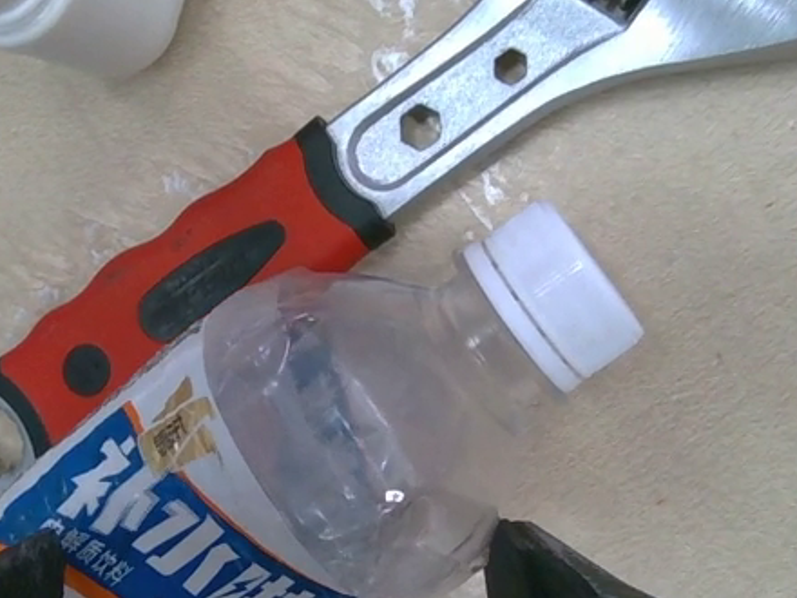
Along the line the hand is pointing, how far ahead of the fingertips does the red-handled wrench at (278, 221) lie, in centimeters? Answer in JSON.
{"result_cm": 6.0}
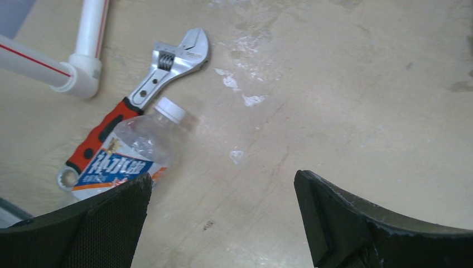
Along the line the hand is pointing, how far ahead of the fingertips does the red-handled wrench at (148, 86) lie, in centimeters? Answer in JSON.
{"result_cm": 15.7}
